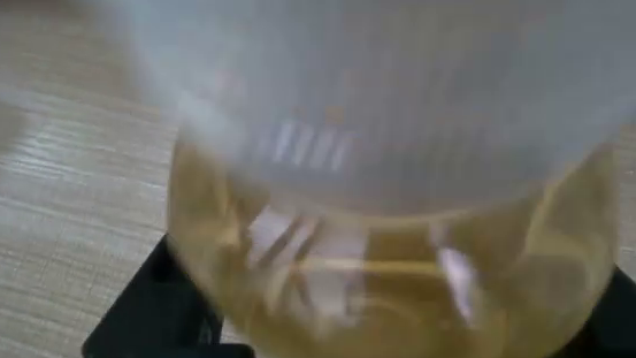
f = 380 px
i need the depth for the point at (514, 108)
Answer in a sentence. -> Its depth is about 204 millimetres.
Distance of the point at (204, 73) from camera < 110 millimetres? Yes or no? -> No
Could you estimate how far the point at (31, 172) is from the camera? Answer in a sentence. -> I'd estimate 224 millimetres.
